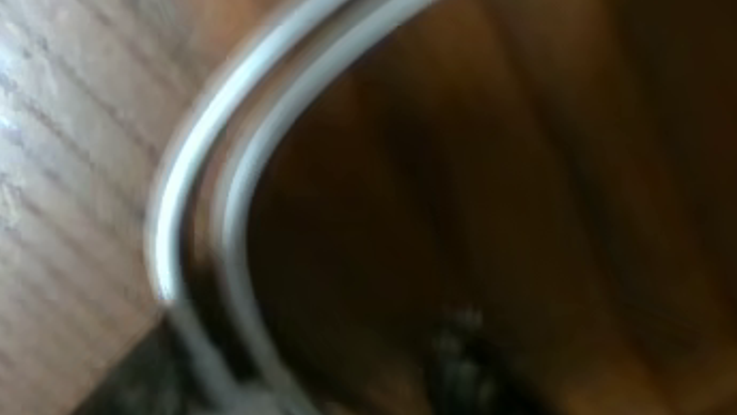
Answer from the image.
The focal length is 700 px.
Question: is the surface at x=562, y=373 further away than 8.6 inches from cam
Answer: No

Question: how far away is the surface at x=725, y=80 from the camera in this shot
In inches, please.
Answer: ~3.5 inches

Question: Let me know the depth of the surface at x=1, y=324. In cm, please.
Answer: ~9.3 centimeters

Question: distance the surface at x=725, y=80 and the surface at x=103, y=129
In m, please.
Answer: ~0.076 meters

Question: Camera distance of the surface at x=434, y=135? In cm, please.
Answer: ~8.7 centimeters

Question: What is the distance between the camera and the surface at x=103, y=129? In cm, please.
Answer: ~8.1 centimeters

